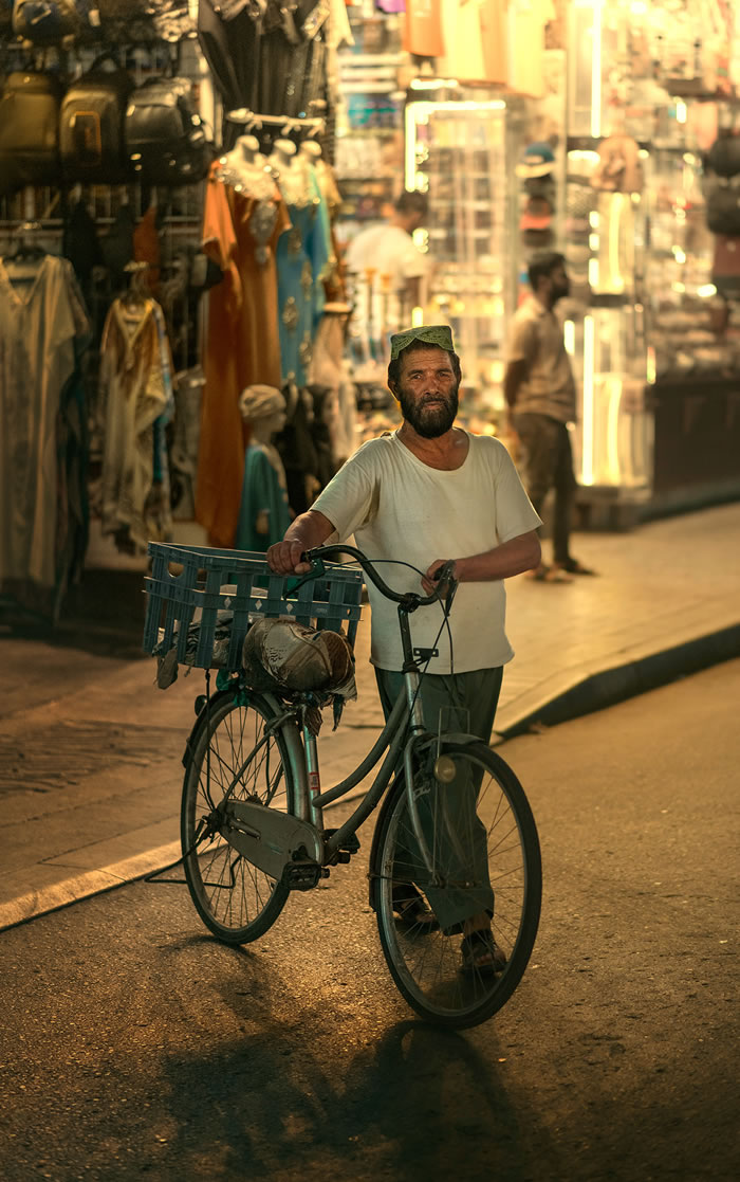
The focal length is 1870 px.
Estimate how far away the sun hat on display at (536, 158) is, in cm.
1416.4
